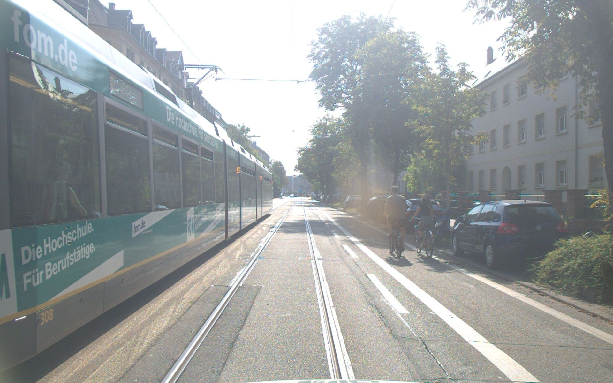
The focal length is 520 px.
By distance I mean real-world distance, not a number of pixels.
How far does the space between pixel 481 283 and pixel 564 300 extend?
1.72m

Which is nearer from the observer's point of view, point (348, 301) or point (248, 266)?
point (348, 301)

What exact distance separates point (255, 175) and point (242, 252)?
1104 centimetres

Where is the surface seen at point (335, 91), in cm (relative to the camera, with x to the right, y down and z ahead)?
(175, -680, 3796)

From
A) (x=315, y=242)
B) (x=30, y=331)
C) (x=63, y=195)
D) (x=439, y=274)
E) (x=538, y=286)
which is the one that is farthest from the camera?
(x=315, y=242)

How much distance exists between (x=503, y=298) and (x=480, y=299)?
0.47m

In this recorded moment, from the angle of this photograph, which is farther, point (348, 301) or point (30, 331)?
point (348, 301)

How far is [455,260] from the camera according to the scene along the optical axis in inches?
539

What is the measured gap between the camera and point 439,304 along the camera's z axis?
7.51m

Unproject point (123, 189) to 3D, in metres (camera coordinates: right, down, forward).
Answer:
(-2.18, 0.02, 5.97)

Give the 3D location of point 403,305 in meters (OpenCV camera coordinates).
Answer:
(1.31, 1.59, 7.37)

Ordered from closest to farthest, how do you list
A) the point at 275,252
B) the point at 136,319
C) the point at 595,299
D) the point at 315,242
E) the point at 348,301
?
the point at 136,319
the point at 348,301
the point at 595,299
the point at 275,252
the point at 315,242

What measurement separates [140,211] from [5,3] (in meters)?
3.43

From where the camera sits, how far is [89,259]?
4.99m

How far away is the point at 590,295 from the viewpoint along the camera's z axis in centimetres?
828

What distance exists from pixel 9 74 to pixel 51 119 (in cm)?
43

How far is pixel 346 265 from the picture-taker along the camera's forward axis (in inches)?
463

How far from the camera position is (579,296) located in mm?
8447

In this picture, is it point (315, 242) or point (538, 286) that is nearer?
point (538, 286)

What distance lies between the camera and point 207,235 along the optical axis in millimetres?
11313

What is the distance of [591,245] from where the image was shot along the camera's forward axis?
9.11 metres

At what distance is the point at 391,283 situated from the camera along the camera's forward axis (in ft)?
29.7

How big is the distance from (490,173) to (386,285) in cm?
3530
